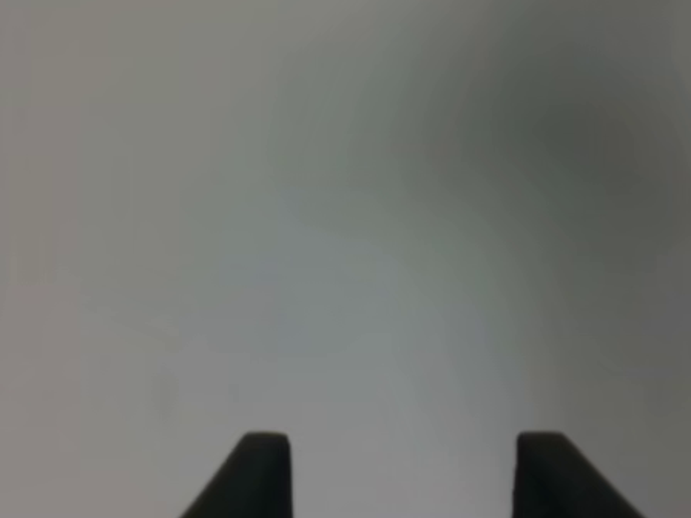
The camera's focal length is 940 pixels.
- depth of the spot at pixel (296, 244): 403 millimetres.
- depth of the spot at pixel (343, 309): 394 millimetres.
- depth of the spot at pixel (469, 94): 394 millimetres.
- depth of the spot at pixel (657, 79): 377 millimetres.
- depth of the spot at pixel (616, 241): 372 millimetres.
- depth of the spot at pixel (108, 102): 434 millimetres.
